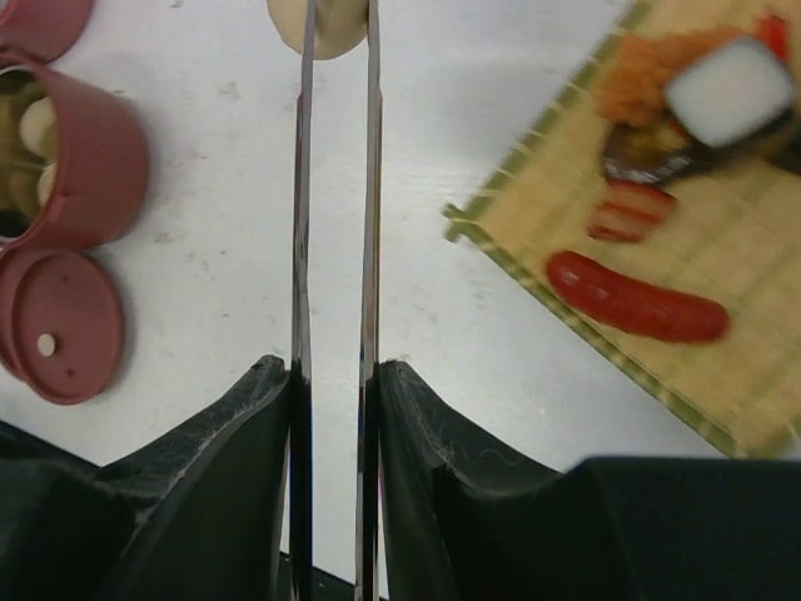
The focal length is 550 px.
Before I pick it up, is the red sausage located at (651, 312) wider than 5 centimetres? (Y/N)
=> N.
